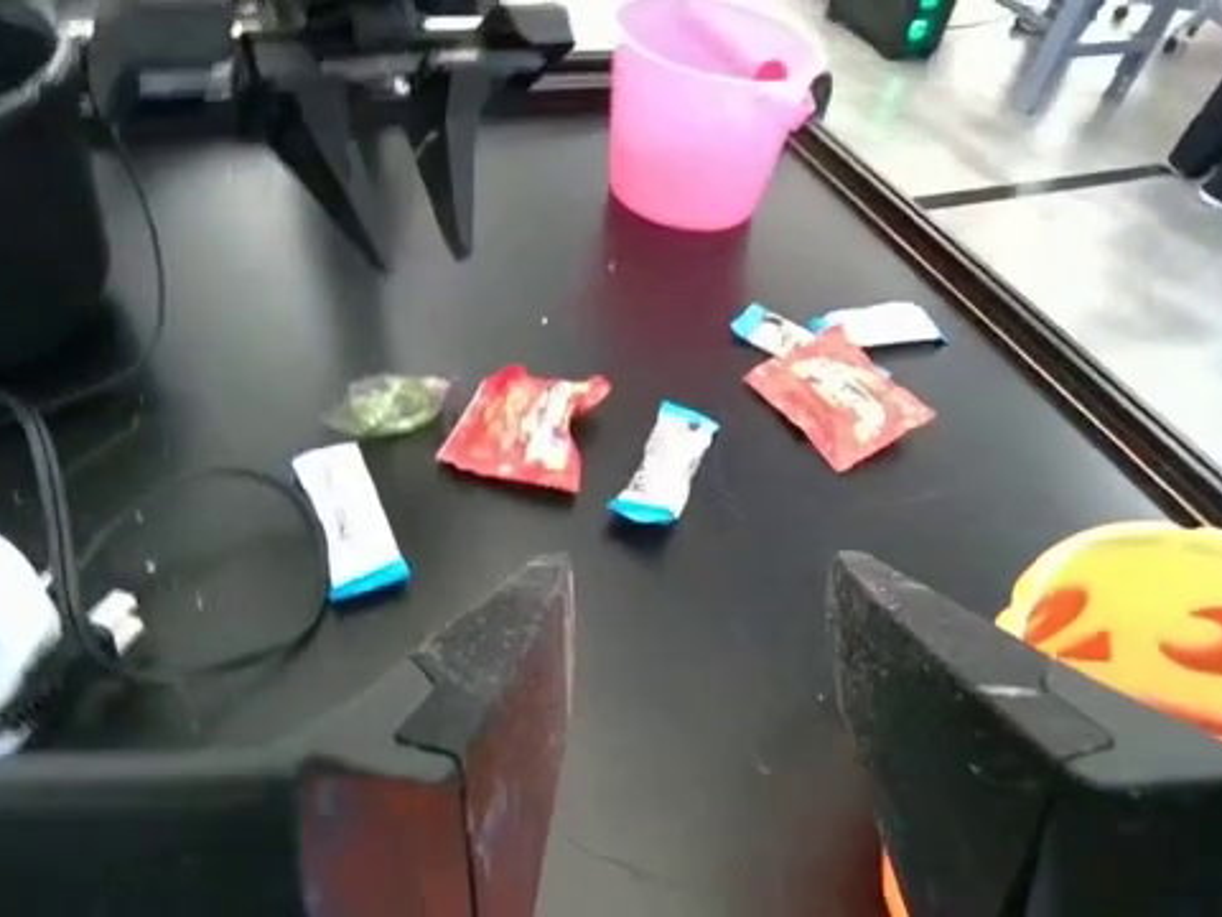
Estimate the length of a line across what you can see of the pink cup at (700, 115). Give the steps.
Actual size: about 12.8 cm
Opposite edges: (613, 111), (803, 120)
Size in pixels = sqrt((803 - 613)^2 + (120 - 111)^2) = 190 px
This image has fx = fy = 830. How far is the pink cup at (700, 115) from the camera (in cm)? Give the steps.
Depth = focal length * actual size / size in pixels = 830 * 12.8 / 190 = 55.9 cm
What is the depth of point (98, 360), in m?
0.426
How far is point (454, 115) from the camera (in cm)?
34.0
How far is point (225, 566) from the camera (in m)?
0.356
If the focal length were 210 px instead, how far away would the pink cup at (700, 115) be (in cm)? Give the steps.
Depth = focal length * actual size / size in pixels = 210 * 12.8 / 190 = 14.1 cm
